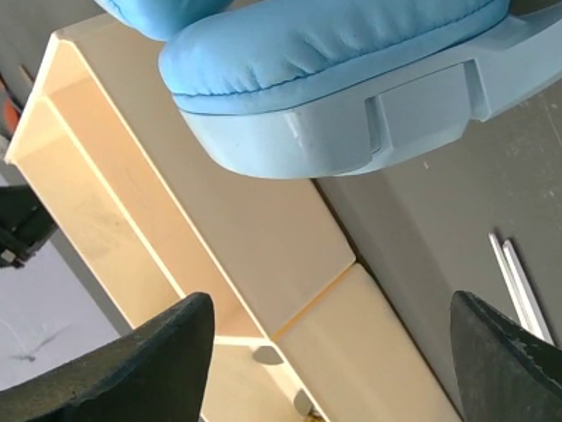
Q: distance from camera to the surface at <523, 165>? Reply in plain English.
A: The picture puts the surface at <523, 165> at a depth of 7.9 inches.
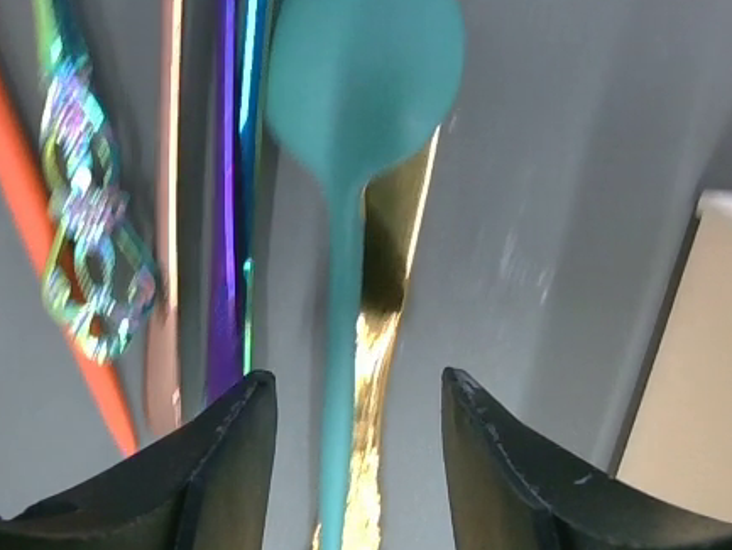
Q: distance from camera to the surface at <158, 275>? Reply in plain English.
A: The picture puts the surface at <158, 275> at a depth of 5.9 inches.
